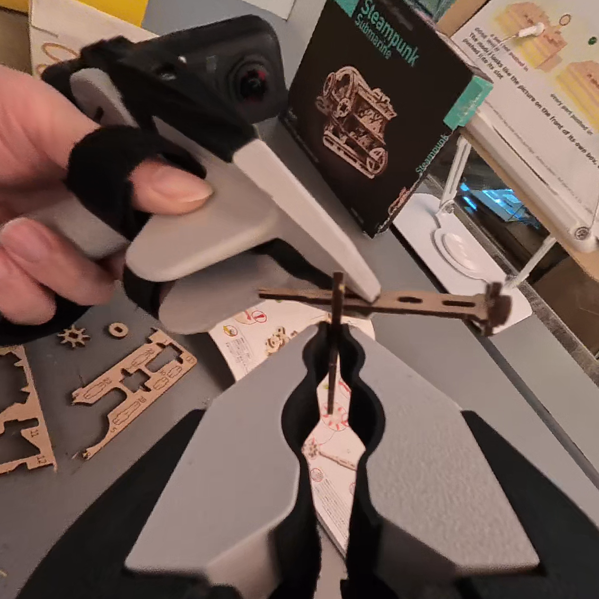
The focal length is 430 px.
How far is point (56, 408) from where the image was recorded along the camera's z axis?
0.21 meters

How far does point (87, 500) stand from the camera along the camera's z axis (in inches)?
7.54

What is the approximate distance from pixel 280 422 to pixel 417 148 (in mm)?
381

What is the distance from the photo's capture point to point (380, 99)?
0.44 m

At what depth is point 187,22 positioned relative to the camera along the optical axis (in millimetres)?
598

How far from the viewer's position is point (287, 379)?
0.10 metres

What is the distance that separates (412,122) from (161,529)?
0.42 meters

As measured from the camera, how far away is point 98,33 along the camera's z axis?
0.44m

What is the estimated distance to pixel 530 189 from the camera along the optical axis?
0.39 m

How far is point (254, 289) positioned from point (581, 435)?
43.9 cm

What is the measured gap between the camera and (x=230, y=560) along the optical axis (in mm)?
61

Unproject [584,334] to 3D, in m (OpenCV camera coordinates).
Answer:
(1.743, 0.222, 2.449)

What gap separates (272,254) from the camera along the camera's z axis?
0.549ft

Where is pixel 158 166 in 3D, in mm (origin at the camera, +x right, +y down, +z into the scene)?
(-44, -41, 150)

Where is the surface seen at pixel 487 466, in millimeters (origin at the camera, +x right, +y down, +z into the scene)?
(36, 32, 74)
